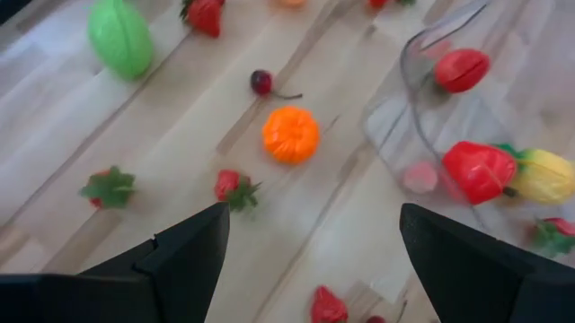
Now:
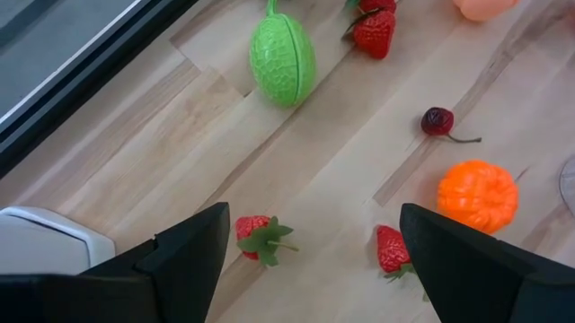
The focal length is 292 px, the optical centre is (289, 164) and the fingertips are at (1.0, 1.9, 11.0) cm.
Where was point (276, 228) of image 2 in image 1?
[118, 176]
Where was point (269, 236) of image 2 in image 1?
[113, 184]
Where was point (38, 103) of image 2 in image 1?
out of view
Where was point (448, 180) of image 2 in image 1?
[268, 124]
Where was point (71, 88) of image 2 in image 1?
out of view
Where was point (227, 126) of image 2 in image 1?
[79, 102]
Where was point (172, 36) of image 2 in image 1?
[19, 22]
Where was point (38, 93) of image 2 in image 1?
out of view
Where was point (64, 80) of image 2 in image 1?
out of view
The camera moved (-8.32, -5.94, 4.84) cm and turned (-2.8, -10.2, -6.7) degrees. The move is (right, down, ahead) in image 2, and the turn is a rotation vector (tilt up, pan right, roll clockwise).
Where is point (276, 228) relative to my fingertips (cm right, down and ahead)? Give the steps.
Match in image 1: (118, 176)
Lens distortion: small
Corrected for the turn = (118, 176) rotated by (2.8, 10.2, 6.7) degrees = (182, 146)
Parallax in x = 182 − 276 = -94 px
Pixels from centre = 182 − 289 = -107 px
Depth = (focal length × move right − pixels from centre × move ahead) / parallax = (292 × (-8.32) − (-107) × 4.84) / (-94) = (-2429.44 − (-517.88)) / (-94) = -1911.56 / (-94) = 20.3 cm
Right of the camera = (x − centre x) × depth / focal length = (276 − 289) × 20.3 / 292 = -0.9 cm
Down from the camera = (y − centre y) × depth / focal length = (228 − 164) × 20.3 / 292 = 4.4 cm
Offset = (right, down, depth) − fingertips = (-0.9, 4.4, 20.3) − (1.0, 1.9, 11.0) = (-1.9, 2.5, 9.3) cm
Would the fingertips close on that exact spot? no
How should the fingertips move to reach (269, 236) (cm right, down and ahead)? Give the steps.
Match in image 1: (113, 184)
Lens distortion: small
Corrected for the turn = (113, 184) rotated by (2.8, 10.2, 6.7) degrees = (177, 153)
Parallax in x = 177 − 269 = -92 px
Pixels from centre = 177 − 289 = -112 px
Depth = (focal length × move right − pixels from centre × move ahead) / parallax = (292 × (-8.32) − (-112) × 4.84) / (-92) = (-2429.44 − (-542.08)) / (-92) = -1887.36 / (-92) = 20.5 cm
Right of the camera = (x − centre x) × depth / focal length = (269 − 289) × 20.5 / 292 = -1.4 cm
Down from the camera = (y − centre y) × depth / focal length = (236 − 164) × 20.5 / 292 = 5.1 cm
Offset = (right, down, depth) − fingertips = (-1.4, 5.1, 20.5) − (1.0, 1.9, 11.0) = (-2.4, 3.2, 9.5) cm
Would the fingertips close on that exact spot? no
